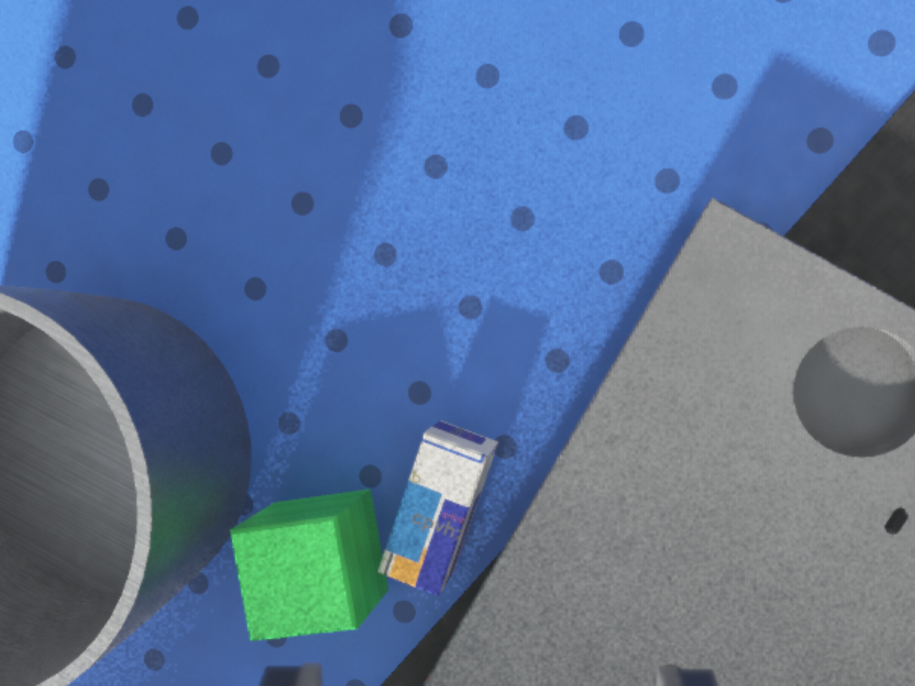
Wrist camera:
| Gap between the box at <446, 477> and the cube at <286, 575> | 0.5 centimetres |
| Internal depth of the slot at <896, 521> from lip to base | 0.7 centimetres |
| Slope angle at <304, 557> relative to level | 0 degrees |
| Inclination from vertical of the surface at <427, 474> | 90 degrees |
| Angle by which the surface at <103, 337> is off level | 87 degrees |
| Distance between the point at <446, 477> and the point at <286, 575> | 6.1 centimetres |
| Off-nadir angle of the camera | 13 degrees |
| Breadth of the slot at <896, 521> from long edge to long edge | 0.5 centimetres |
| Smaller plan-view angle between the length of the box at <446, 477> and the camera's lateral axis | 71 degrees |
